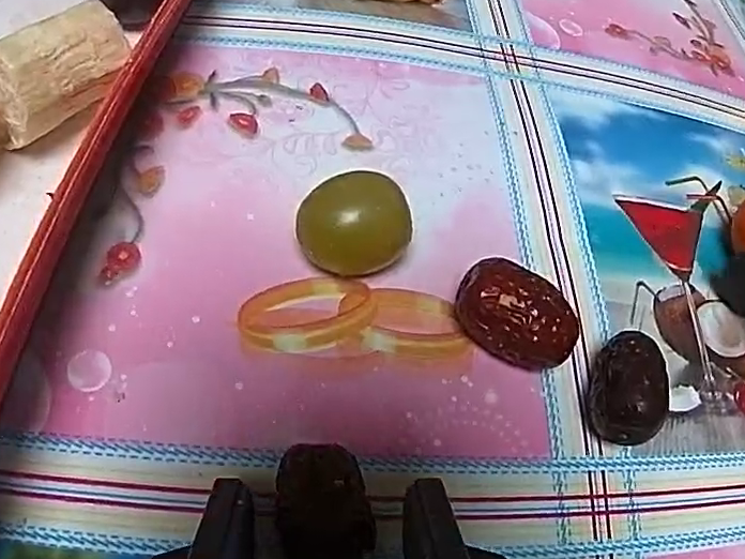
Question: In a selfie-style mirrored version of this photo, is the darker date seen at x=627, y=388 on the left side? Answer in JSON.
Answer: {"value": "yes"}

Question: A crop window is centered on the green round fruit seen at x=354, y=222. To re-center it on the red date seen at x=515, y=313, which way should it slide, left or right? Answer in JSON.
Answer: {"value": "right"}

Question: Is the darker date seen at x=627, y=388 more or less of a hazard to an arm working on the left side of the view than to one on the right? Answer in JSON.
Answer: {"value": "less"}

Question: Which should a helper touch first if told to work through the objects from right to left in this photo, the green round fruit seen at x=354, y=222 or the red date seen at x=515, y=313? Answer in JSON.
Answer: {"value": "the red date"}

Question: Measuring in pixels up from the bottom edge of the photo, is the green round fruit seen at x=354, y=222 at a greater height than the darker date seen at x=627, y=388? Answer in JSON.
Answer: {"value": "yes"}

